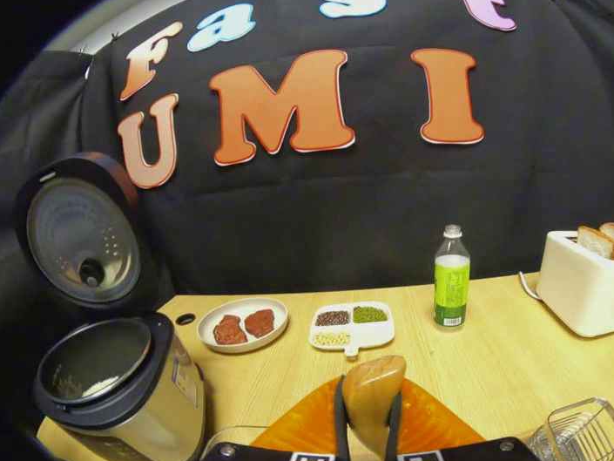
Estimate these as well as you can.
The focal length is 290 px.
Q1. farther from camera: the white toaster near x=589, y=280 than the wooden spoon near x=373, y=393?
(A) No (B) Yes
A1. B

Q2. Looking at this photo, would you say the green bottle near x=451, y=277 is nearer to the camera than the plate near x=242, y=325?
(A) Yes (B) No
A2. A

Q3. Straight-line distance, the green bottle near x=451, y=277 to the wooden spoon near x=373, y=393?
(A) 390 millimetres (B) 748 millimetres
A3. A

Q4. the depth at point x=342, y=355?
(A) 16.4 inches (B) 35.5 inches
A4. A

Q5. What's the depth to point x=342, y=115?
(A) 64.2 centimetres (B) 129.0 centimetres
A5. A

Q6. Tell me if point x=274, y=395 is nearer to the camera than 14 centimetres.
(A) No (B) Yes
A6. A

